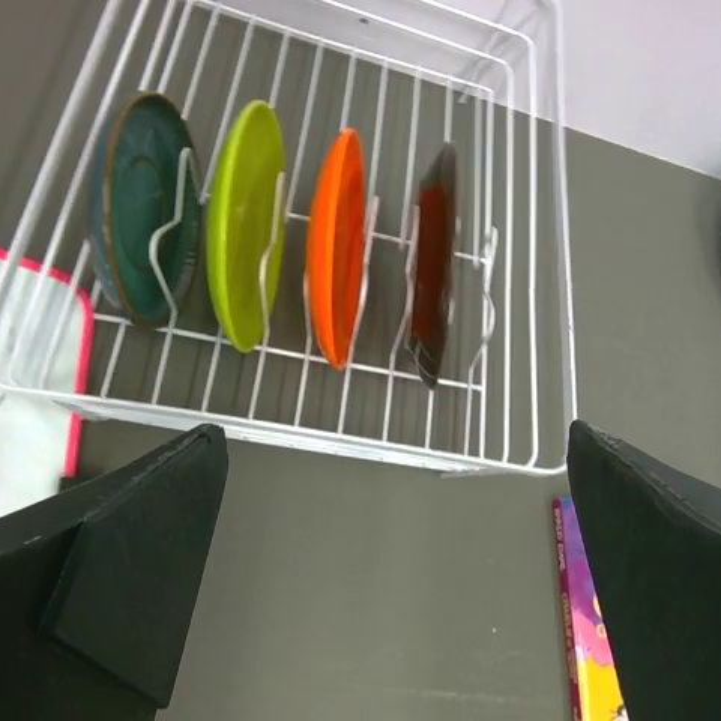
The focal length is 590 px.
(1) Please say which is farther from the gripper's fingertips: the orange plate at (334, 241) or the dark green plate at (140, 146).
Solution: the dark green plate
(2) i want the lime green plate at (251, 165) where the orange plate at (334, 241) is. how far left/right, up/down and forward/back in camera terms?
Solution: 1.9 inches to the right / 1.9 inches down / 0.9 inches back
